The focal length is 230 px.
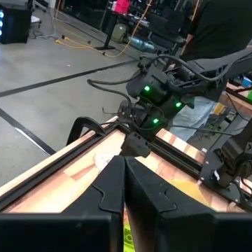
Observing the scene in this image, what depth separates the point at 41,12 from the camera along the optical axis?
200.22 inches

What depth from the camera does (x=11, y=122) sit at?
1.876 meters

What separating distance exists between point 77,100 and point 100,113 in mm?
329

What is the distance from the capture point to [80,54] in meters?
4.142

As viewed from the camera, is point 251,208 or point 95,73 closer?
point 251,208

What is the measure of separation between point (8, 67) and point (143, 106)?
2709 mm

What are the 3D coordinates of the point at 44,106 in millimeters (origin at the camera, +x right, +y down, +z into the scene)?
(-847, -199, 2283)

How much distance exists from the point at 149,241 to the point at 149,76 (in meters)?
0.430

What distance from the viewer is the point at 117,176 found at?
0.080 meters

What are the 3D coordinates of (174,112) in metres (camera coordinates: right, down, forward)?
(0.105, -0.030, 0.509)

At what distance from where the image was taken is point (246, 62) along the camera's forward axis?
1.637 ft

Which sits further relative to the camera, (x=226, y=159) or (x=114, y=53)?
(x=114, y=53)

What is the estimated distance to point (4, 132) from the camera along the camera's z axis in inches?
69.10

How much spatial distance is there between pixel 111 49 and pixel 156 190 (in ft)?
17.412

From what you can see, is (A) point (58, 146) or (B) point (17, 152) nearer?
(B) point (17, 152)

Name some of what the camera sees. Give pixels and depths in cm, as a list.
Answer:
- blue-lit computer (12, 20): 312.8 cm

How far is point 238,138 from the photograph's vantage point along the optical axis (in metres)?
0.666

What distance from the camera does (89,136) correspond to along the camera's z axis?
2.168 feet
